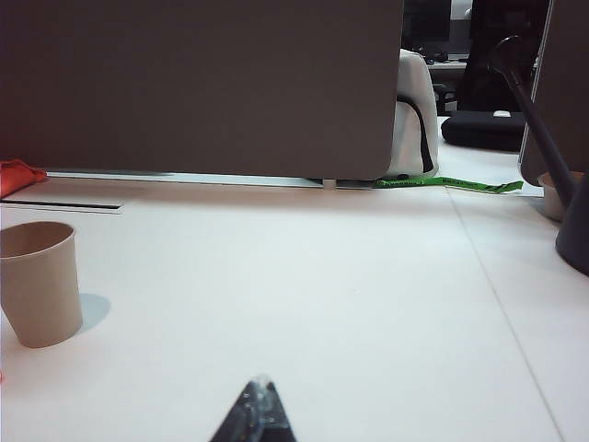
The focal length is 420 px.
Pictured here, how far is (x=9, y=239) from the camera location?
0.37m

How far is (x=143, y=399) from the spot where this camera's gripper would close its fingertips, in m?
0.26

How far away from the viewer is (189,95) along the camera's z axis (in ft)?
2.24

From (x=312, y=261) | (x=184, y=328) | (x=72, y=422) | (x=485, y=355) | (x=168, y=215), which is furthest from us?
(x=168, y=215)

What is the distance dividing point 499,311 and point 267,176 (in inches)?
17.19

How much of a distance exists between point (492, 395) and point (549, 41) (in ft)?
1.68

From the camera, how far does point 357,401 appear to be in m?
0.31

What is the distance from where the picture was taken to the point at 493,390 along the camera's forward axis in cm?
31.6

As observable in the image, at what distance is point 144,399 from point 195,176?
1.766 ft

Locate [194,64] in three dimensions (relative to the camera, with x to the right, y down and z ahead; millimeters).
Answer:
(-165, -243, 660)

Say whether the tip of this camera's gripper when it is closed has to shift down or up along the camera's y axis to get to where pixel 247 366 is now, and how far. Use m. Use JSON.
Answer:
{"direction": "down", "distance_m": 0.082}

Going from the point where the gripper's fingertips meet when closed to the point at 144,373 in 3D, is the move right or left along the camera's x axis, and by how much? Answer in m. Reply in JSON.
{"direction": "left", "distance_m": 0.115}

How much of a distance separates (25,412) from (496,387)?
0.35 m

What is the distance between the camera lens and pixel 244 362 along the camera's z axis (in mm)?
345

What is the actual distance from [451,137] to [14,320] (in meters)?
0.94

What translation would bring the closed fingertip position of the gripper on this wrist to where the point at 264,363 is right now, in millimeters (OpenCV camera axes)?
(-20, 80, 248)

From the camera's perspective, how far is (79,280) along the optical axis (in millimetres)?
465

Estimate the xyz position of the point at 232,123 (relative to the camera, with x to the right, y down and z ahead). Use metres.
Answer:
(-0.112, -0.159, 0.692)

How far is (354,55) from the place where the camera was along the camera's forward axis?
24.45 inches

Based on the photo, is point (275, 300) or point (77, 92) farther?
point (77, 92)

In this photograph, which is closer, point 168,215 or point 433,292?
point 433,292

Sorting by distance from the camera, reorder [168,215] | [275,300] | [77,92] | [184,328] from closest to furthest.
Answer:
[184,328] < [275,300] < [168,215] < [77,92]

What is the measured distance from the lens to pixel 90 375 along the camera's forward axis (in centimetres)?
33.4

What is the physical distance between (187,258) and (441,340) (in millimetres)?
300

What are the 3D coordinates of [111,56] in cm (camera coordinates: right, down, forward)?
(-30.1, -26.1, 67.4)

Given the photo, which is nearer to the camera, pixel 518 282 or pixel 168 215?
pixel 518 282

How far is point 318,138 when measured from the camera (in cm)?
68.2
